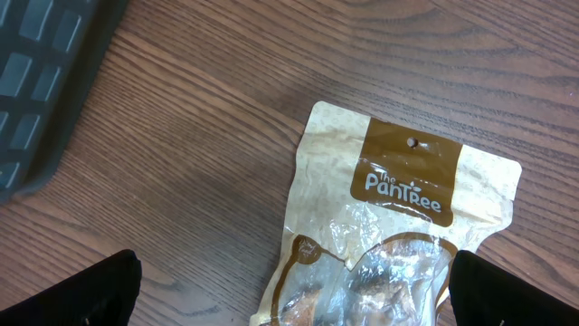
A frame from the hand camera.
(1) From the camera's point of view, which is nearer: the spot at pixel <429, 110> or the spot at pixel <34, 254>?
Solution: Pretty sure it's the spot at pixel <429, 110>.
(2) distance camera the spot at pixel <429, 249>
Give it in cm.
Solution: Roughly 19.3 centimetres.
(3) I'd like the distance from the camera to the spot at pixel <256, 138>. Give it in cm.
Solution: It's 23.0 centimetres away.
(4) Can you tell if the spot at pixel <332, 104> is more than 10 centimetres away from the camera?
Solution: yep
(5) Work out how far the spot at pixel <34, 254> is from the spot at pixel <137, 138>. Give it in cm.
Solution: That's roughly 13.9 centimetres.
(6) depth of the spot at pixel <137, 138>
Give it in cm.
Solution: It's about 24.0 centimetres away.
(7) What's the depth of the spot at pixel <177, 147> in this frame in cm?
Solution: The depth is 23.7 centimetres.
